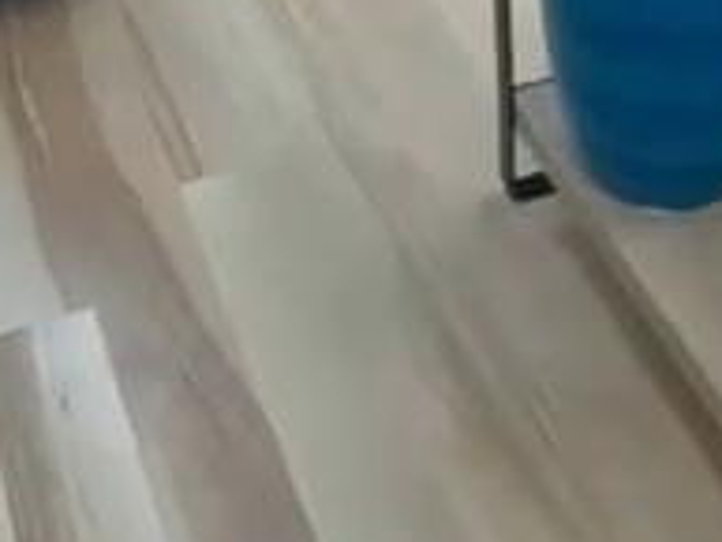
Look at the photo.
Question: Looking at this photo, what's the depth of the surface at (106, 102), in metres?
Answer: 0.529

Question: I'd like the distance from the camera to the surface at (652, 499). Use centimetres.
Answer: 36.7

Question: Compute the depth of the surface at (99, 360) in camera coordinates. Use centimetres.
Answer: 43.0

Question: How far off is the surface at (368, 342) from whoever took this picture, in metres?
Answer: 0.423

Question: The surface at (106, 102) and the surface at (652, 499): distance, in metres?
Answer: 0.290

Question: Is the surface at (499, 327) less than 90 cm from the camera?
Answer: yep

